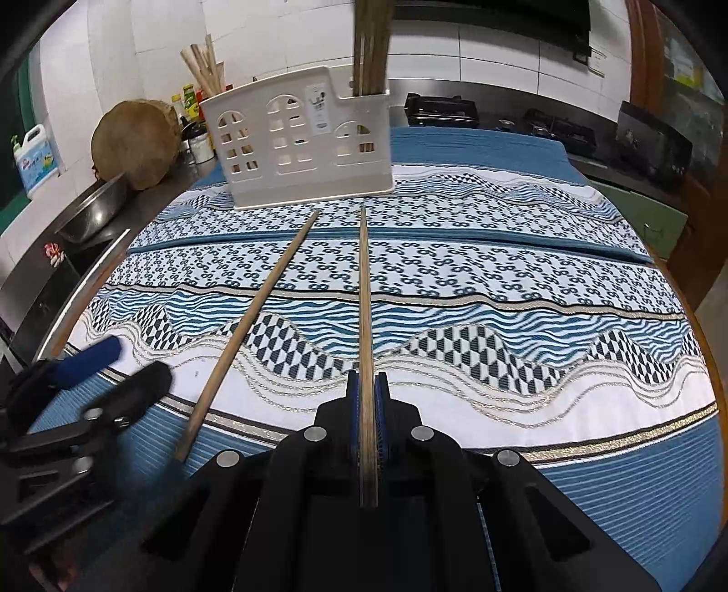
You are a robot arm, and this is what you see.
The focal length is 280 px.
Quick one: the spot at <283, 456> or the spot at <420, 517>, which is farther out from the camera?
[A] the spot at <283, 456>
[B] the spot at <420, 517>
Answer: [B]
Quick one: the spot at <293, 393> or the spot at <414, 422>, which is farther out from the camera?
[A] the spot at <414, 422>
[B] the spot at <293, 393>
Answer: [B]
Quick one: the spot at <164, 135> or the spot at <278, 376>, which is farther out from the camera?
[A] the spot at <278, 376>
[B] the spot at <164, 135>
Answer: [B]
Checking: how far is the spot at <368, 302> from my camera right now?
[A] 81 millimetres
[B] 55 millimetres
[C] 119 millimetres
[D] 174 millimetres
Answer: [D]
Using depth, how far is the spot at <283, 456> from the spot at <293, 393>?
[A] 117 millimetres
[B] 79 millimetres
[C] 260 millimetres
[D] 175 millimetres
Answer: [B]
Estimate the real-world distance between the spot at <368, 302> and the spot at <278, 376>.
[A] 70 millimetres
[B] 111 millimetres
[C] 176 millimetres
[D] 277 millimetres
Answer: [A]
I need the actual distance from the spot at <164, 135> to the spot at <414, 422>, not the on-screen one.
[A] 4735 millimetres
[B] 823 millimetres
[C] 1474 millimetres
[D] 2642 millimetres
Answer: [B]
